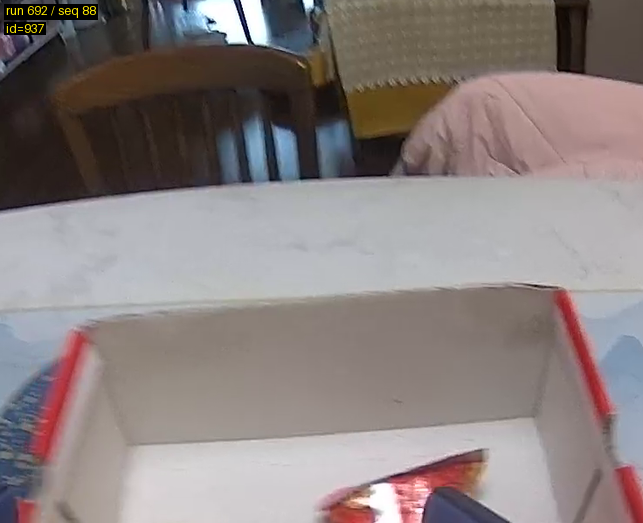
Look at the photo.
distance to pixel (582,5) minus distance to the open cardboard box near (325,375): 56.9 inches.
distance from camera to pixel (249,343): 14.6 inches.
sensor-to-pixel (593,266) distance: 21.0 inches.
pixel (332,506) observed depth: 13.5 inches.
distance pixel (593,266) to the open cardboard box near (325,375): 11.2 inches.
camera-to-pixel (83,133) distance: 42.2 inches.
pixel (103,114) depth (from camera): 43.8 inches.
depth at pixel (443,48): 74.1 inches.
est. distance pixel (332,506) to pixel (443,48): 69.5 inches.
